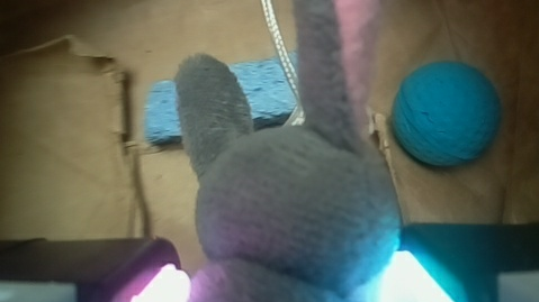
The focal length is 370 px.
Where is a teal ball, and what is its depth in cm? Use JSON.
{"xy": [447, 106], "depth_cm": 13.7}
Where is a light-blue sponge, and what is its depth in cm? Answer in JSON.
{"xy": [267, 81], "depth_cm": 15.3}
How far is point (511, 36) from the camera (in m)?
0.148
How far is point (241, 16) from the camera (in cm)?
17.8
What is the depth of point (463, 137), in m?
0.137
